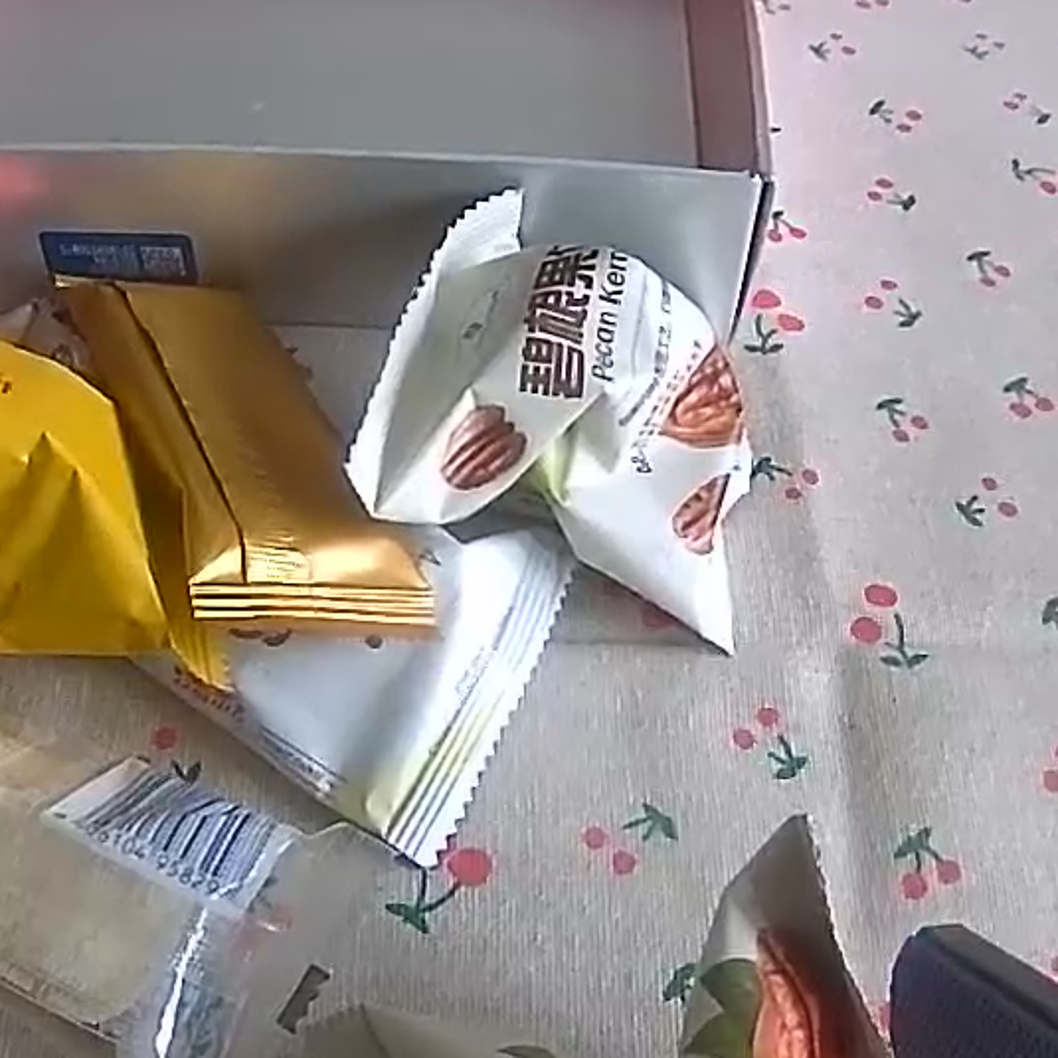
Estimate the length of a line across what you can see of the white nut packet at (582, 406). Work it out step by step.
True span ≈ 6.5 cm
Edges: (394, 335), (750, 469)
Span in the image = √((750 − 394)² + (469 − 335)²) = 380 px
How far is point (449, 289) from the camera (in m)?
0.246
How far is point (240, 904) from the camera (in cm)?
20.2
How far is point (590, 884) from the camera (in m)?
0.224
